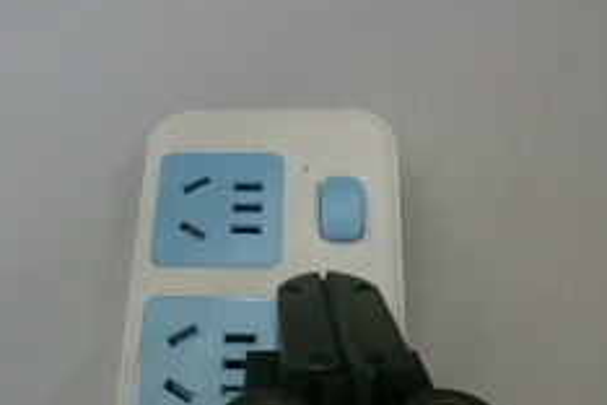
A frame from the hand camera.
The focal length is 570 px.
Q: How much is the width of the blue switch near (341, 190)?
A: About 1.2 centimeters.
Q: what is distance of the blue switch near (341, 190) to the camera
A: About 15.5 centimeters.
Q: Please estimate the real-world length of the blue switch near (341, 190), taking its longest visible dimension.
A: About 1.9 centimeters.
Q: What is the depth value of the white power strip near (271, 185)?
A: About 15.7 centimeters.
